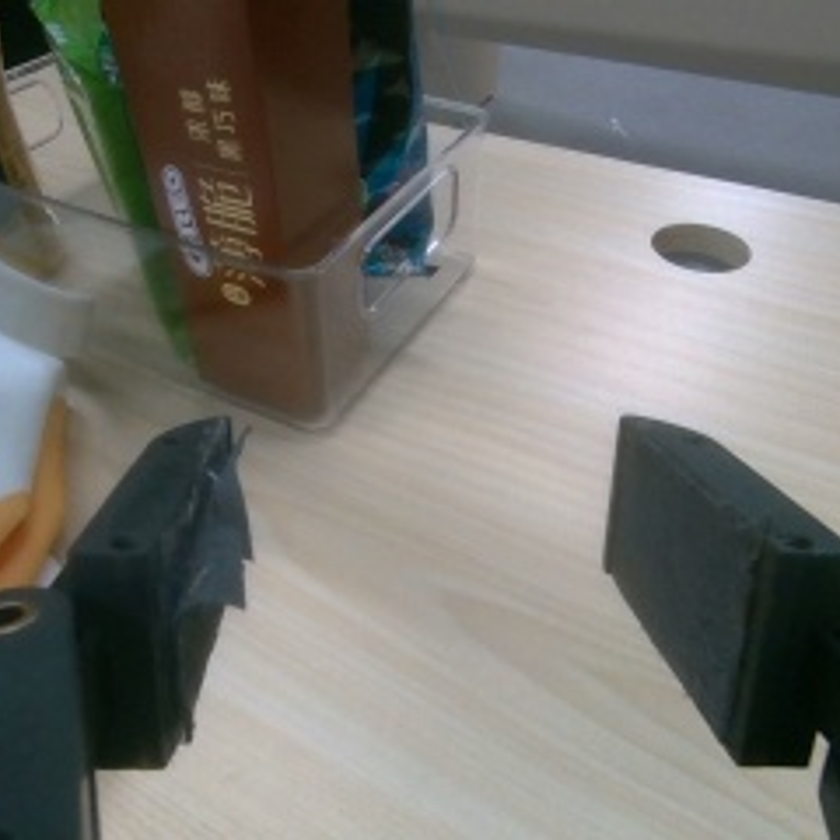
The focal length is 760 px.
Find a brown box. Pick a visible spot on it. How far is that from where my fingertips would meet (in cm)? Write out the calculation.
Where the fingertips would meet: pixel (416, 466), depth: about 11.2 cm
Brown box: pixel (236, 64), depth: about 21.0 cm
Ahead = object depth - fingertip depth = 21.0 - 11.2 = 9.8 cm
Right of the fingertips: about -4.2 cm
Down from the fingertips: about -10.5 cm
Straight-line distance = sqrt(ahead^2 + right^2 + down^2) = sqrt(9.8^2 + (-4.2)^2 + (-10.5)^2) = 15.0 cm
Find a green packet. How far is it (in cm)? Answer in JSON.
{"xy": [82, 78], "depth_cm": 24.2}
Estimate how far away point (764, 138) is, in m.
1.935
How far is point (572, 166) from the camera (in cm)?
47.5
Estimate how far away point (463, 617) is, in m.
0.245
